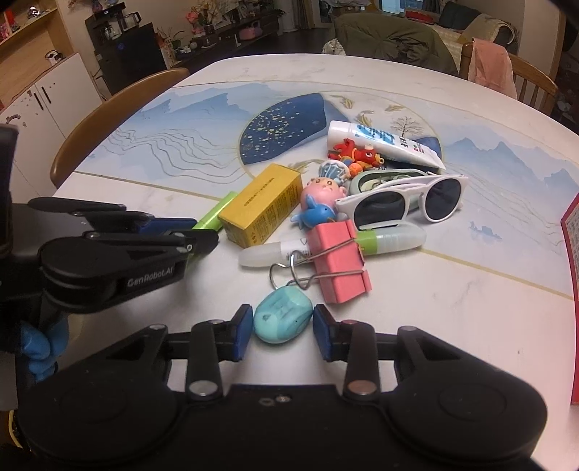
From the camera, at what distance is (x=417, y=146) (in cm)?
24.2

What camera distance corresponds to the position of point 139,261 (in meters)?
0.118

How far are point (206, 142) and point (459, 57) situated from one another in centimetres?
107.9

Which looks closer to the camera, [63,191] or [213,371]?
[213,371]

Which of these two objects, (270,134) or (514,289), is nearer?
(514,289)

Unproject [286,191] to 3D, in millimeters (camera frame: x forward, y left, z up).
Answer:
(212, -2, 44)

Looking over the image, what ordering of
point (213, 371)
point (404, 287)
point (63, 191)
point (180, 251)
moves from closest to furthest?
1. point (213, 371)
2. point (180, 251)
3. point (404, 287)
4. point (63, 191)

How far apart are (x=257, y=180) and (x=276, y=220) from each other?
0.122 ft

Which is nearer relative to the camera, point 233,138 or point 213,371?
point 213,371

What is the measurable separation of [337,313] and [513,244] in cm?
18.4

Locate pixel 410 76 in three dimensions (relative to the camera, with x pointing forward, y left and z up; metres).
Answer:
(0.395, -0.238, 0.323)

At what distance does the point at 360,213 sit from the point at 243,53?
362.7 cm

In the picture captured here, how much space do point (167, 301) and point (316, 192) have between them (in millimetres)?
147

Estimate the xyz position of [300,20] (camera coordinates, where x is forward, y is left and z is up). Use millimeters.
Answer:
(3350, -281, 3813)

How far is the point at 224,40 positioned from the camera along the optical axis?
2.456m

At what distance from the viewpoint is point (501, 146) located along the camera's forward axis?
0.861ft

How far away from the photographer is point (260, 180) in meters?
0.218

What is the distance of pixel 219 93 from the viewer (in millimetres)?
423

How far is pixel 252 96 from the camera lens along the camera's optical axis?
15.36 inches

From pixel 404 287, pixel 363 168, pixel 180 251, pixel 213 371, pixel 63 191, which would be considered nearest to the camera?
pixel 213 371

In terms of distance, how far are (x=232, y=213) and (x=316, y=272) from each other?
7.6cm

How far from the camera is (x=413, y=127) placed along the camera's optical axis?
293mm

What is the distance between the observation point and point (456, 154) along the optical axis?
0.259m
